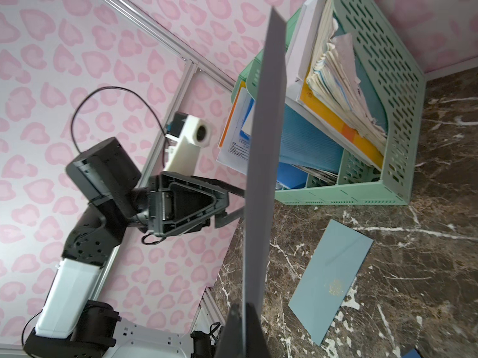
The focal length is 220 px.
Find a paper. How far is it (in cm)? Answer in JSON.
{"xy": [342, 249], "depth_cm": 45.4}
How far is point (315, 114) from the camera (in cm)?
31.5
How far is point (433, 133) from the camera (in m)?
0.388
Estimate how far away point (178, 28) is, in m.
0.673
